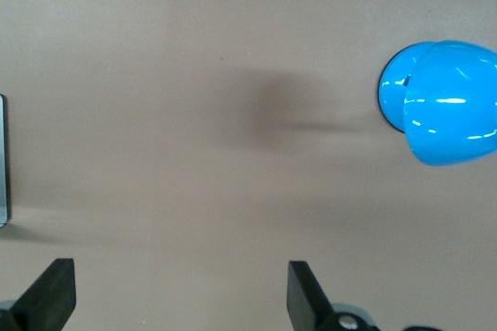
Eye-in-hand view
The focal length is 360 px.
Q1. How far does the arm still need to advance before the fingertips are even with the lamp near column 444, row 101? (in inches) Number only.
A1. 5.9

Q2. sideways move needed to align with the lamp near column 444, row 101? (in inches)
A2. right by 8.4

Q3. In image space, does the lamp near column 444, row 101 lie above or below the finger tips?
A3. above

